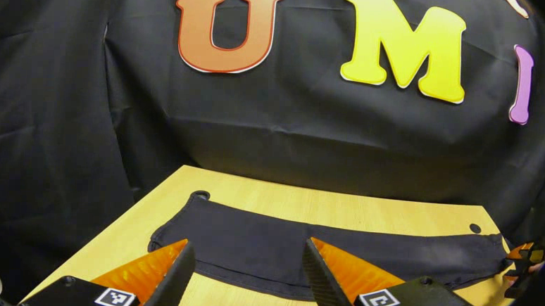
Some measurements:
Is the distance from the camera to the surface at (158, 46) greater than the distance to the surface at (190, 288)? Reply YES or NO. YES
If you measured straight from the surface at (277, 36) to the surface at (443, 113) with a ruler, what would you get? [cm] 47.8 cm
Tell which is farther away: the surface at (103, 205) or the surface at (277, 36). the surface at (103, 205)
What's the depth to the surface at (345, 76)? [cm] 48.7 cm
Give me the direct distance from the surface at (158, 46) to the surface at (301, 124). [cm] 50.5 cm
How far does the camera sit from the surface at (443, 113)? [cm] 45.2 cm
